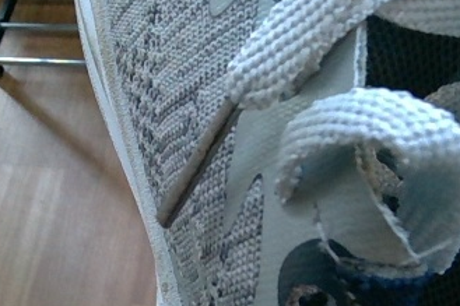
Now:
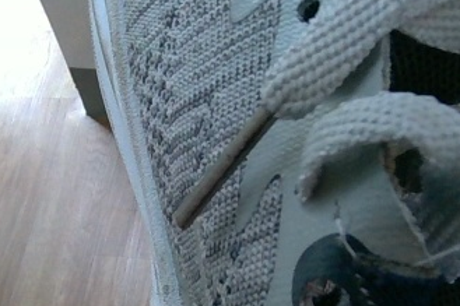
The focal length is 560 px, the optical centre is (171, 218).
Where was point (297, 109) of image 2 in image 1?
moved
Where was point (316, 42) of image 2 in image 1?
moved
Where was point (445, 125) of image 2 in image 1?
moved
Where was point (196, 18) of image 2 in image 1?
moved
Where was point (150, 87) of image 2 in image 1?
moved
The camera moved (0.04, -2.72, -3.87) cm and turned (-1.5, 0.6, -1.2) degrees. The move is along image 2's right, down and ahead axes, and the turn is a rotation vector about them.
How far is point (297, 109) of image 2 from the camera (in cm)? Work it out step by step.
Match in image 1: it moved, so can't triangulate
Depth by eye: about 6.8 cm
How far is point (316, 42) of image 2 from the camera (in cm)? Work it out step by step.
Match in image 1: it moved, so can't triangulate
Depth by eye: about 6.7 cm
